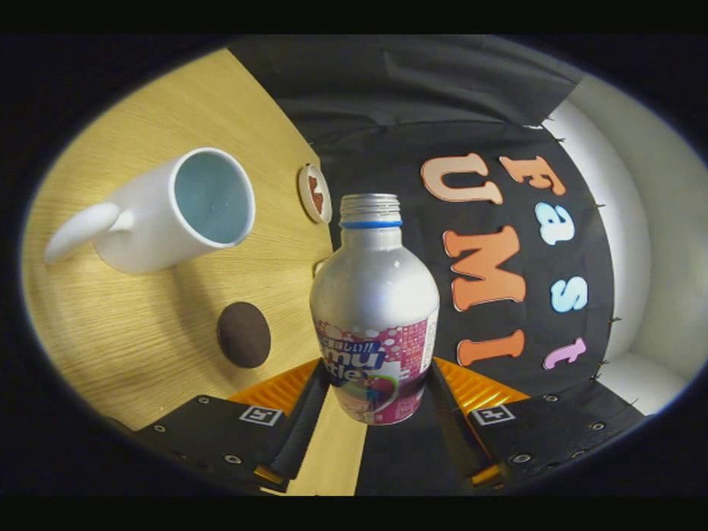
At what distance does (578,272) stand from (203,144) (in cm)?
107.5

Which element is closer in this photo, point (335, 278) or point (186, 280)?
point (335, 278)

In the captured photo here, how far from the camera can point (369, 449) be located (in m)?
0.653

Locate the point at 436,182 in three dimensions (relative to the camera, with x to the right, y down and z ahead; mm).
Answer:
(267, -316, 729)

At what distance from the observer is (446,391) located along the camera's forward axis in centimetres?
9.8

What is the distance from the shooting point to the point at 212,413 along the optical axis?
0.065m

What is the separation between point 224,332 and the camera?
250mm

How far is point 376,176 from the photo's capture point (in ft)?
2.548

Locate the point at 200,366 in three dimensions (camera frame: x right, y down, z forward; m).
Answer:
(-0.162, 0.118, 0.193)

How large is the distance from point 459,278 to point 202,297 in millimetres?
661

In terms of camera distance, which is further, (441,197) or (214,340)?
(441,197)

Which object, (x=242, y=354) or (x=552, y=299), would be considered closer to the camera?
(x=242, y=354)

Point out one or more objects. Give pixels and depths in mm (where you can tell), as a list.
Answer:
- silver bottle (374,296): 104 mm
- wooden table (131,341)
- white cup (176,213)
- dark brown round coaster (244,335): 291 mm

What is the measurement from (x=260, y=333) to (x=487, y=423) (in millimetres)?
332

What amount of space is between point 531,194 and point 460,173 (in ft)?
0.918

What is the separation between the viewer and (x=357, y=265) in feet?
0.361

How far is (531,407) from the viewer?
6.0cm

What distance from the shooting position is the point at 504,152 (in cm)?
68.0
